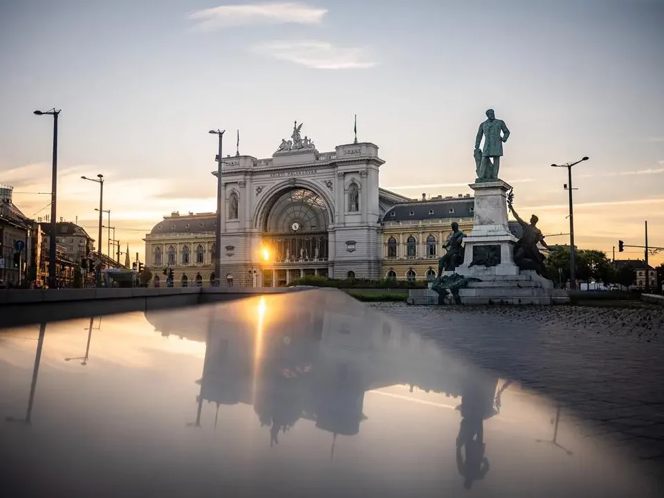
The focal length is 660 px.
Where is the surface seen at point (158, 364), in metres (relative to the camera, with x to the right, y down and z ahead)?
(-0.69, 0.46, 2.63)

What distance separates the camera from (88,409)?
197 centimetres

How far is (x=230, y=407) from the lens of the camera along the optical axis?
2143mm

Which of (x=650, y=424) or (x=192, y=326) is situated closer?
(x=192, y=326)

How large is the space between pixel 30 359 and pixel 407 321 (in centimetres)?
1386

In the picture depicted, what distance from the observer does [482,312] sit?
19.5 metres

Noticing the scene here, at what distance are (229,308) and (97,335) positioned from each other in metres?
1.76

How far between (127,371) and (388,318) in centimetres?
346

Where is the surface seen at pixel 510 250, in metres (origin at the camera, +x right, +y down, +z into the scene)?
(7.80, 0.05, 29.00)

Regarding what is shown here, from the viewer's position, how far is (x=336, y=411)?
7.40 ft

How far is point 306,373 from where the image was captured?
9.00 feet

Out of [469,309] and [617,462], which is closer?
[617,462]

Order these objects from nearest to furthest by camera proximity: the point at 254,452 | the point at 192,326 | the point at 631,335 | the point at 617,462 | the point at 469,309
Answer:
the point at 254,452
the point at 617,462
the point at 192,326
the point at 631,335
the point at 469,309

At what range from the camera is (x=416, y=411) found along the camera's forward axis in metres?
2.44

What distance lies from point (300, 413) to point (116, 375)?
0.71m

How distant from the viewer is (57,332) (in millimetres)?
3234

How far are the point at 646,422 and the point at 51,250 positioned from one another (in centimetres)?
2281

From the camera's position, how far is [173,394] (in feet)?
7.26

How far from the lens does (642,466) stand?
2832 mm

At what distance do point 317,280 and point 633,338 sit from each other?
39503 millimetres

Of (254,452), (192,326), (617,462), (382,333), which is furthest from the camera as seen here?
(382,333)

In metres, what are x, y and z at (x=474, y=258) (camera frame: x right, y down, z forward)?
(6.33, 0.42, 29.50)

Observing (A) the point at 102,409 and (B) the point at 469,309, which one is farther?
(B) the point at 469,309
